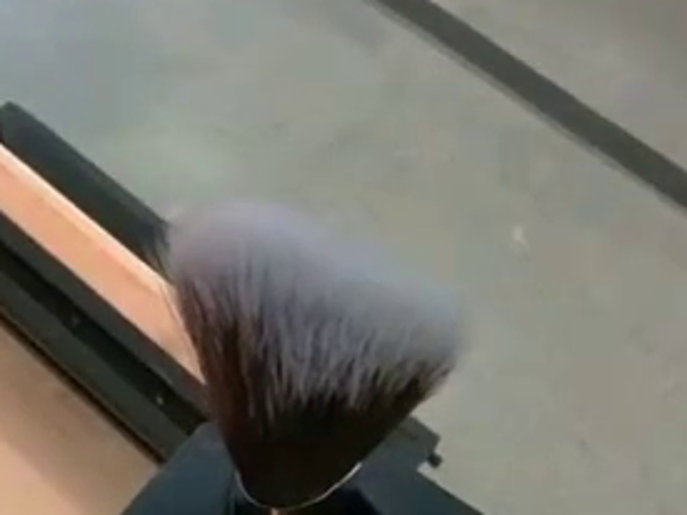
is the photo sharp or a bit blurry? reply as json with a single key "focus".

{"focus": "a bit blurry"}

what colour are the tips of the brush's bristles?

pale greyish white

In terms of depth, which comes first from the camera: point x=181, y=81 or the fluffy-tipped brush located at x=298, y=371?

fluffy-tipped brush located at x=298, y=371

Depth reading at point x=558, y=471, in centimeters? No need to be exact. Digits only.

116

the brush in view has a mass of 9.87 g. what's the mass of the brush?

9.87 g

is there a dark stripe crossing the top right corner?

yes, there is

I'd like to know the distance between point x=153, y=511 and point x=583, y=98. (in centimeters) No need to be exact. Digits only.

154

